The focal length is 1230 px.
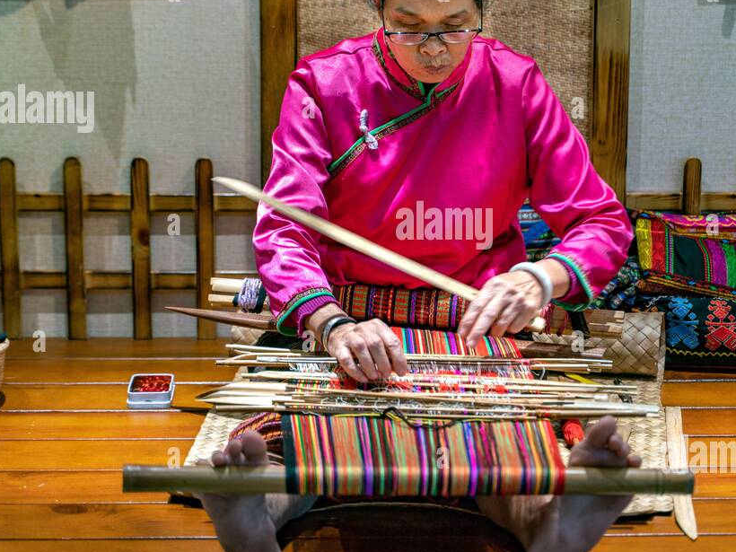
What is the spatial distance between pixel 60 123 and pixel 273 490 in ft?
8.90

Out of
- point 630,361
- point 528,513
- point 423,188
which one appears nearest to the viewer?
point 528,513

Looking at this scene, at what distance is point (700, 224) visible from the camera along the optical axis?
14.8 feet

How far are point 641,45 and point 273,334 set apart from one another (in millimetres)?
2088

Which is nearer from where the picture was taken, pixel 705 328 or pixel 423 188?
pixel 423 188

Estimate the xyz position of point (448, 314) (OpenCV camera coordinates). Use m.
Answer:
(0.21, 0.10, 3.28)

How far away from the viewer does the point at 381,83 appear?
10.7ft

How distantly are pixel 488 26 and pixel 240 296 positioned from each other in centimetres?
147

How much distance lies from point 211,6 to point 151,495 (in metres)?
2.08

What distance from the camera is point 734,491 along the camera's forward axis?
3167mm

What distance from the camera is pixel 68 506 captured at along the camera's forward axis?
3134 millimetres

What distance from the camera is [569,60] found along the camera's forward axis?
457 cm

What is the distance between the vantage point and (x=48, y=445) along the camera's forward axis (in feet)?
11.9

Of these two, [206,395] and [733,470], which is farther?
[733,470]

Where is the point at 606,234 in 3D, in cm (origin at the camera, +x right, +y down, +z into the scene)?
(61, -11, 313)

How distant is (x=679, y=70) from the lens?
4583mm

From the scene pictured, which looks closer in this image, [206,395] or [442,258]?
[206,395]

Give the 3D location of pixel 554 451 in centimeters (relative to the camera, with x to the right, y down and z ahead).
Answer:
(36, 34, 240)

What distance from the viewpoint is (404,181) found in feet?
10.7

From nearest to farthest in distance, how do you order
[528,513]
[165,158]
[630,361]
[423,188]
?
[528,513]
[423,188]
[630,361]
[165,158]

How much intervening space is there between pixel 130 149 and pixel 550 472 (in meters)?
2.82

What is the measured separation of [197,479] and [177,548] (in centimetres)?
59

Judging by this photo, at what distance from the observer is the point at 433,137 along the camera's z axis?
326cm
